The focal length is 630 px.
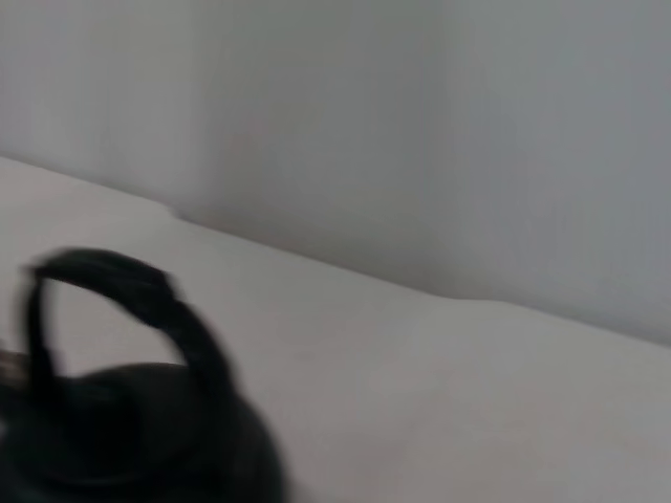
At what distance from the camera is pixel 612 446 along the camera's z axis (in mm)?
371

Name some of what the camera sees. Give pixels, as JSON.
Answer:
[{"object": "handle", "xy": [127, 289]}]

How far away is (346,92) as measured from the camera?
0.557 metres

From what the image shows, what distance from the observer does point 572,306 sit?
50.3 centimetres

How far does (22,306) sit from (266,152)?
10.27 inches

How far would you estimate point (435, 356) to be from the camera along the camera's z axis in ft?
1.493

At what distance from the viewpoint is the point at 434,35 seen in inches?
19.21

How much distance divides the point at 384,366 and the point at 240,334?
113mm

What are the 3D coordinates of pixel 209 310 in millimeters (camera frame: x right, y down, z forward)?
(-108, 47, 512)

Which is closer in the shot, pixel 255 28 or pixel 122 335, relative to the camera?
pixel 122 335

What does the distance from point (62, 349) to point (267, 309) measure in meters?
0.153

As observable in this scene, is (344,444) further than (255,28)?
No

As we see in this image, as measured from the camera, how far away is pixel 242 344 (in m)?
0.467

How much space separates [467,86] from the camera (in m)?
0.488

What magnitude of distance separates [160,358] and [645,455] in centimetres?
31.1

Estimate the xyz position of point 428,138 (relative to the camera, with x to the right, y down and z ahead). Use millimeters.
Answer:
(71, -95, 526)

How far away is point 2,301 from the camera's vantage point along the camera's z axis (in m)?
0.522

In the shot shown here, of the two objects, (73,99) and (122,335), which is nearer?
(122,335)
